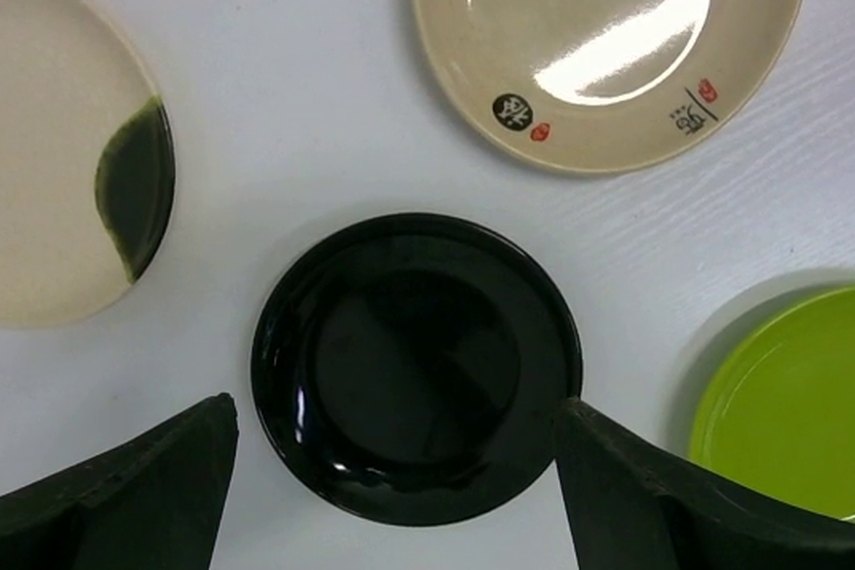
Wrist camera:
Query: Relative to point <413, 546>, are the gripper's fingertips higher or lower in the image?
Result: The gripper's fingertips are higher in the image.
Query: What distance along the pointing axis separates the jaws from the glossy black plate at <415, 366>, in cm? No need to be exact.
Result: 10 centimeters along the approach axis.
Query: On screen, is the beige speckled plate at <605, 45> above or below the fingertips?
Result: The beige speckled plate at <605, 45> appears above the fingertips in the 2D image.
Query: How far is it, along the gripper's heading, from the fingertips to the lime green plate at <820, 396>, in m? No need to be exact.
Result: It's 0.08 meters.
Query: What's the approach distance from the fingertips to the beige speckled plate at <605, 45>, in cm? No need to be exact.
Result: 17 centimeters more.
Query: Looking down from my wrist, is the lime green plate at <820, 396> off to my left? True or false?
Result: false
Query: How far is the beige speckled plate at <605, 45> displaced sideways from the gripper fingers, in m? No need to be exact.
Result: That's 0.08 meters to the right.
